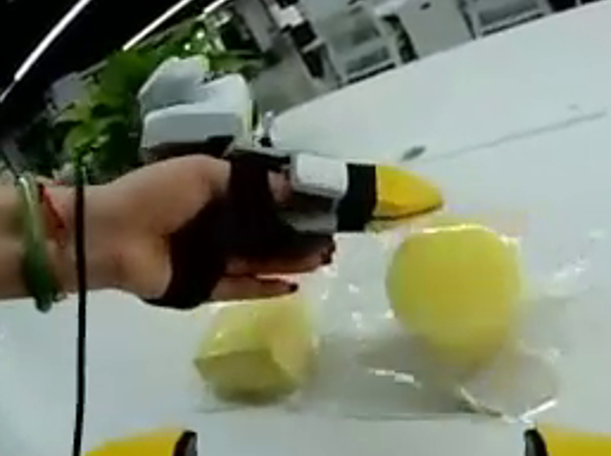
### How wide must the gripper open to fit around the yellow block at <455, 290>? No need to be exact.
8 cm

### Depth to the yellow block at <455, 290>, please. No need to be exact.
Estimated at 29 cm.

